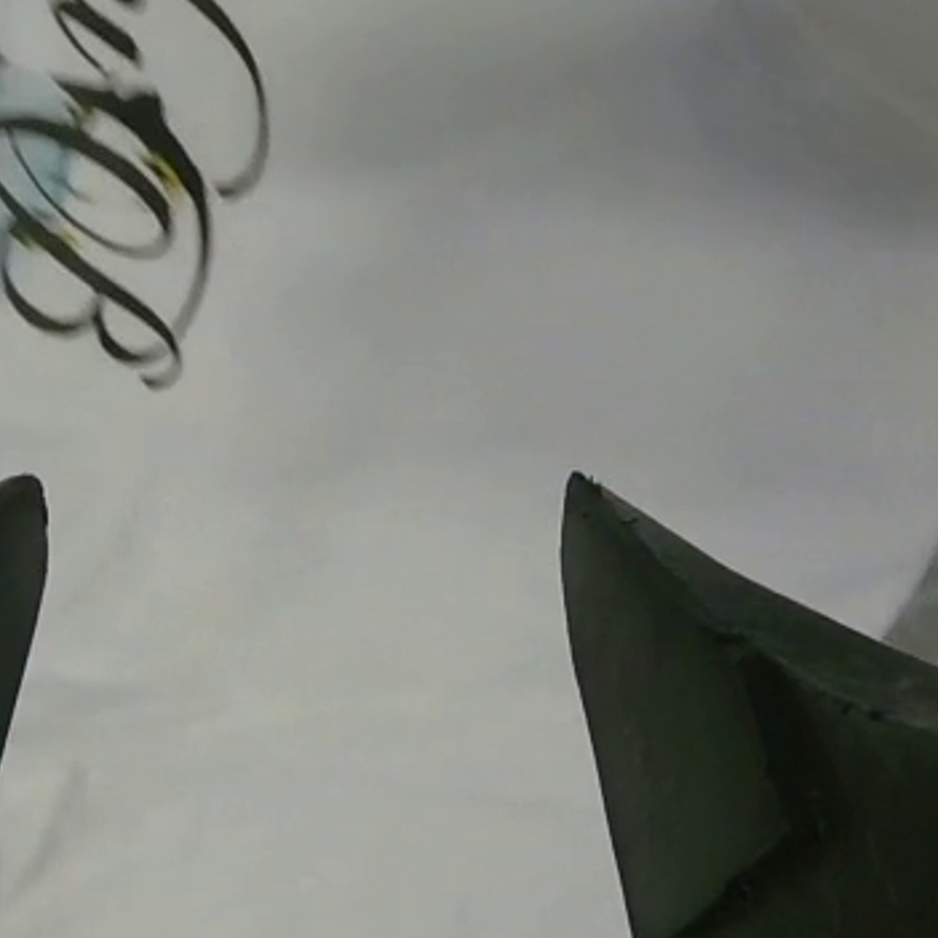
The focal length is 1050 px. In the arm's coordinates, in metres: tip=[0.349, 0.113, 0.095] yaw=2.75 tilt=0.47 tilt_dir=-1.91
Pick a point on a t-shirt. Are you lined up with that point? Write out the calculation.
T-shirt: pixel (295, 150)
Spot straight below the gripper: (326, 315)
Gap right in the picture ≈ -0.006 m
Gap up in the picture ≈ 0.034 m
Picture right, in the arm's axes = (cos(yaw), sin(yaw)) = (cos(2.75), sin(2.75)) = (-0.924, 0.382)
Picture up, in the arm's axes = (-sin(yaw), cos(yaw)) = (-0.382, -0.924)
Move = gap right × picture right + gap up × picture up = -0.006 × (-0.924, 0.382) + 0.034 × (-0.382, -0.924) = (-0.007, -0.034) m
Target = tip + move = (0.349, 0.113) + (-0.007, -0.034) = (0.342, 0.079) m
Length of the move = √((-0.007)² + (-0.034)²) = 0.035 m
Lined up (within 0.02 m)? 0.035 ≥ 0.02, so no
